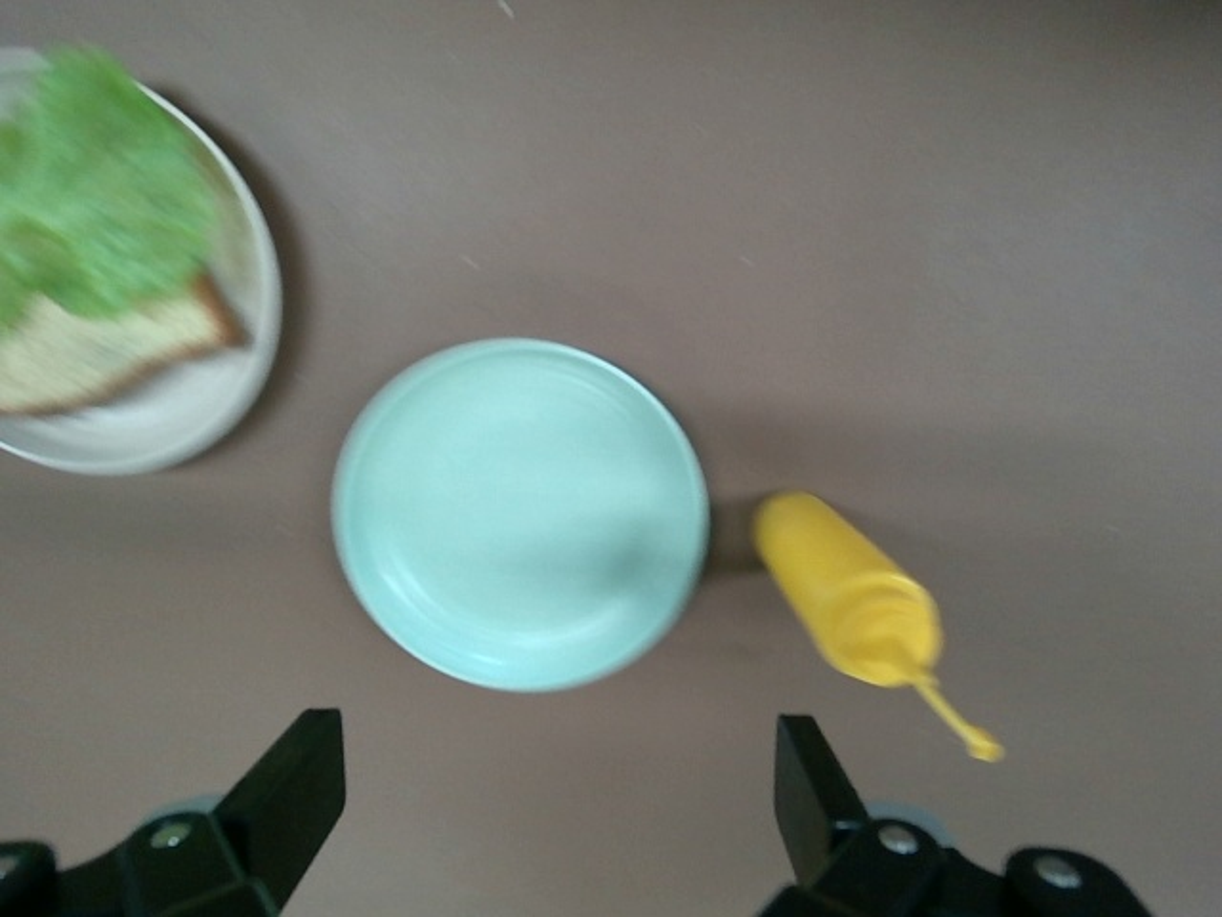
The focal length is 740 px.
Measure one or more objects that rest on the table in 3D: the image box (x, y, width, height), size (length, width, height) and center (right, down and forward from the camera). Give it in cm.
- yellow squeeze bottle: [754, 491, 250, 271]; [8.7, 4.5, 15.6]; [12.2, 6.2, 36.0] cm
- light blue plate: [332, 338, 376, 354]; [19.8, 19.4, 2.3]; [-4.8, 3.4, 41.6] cm

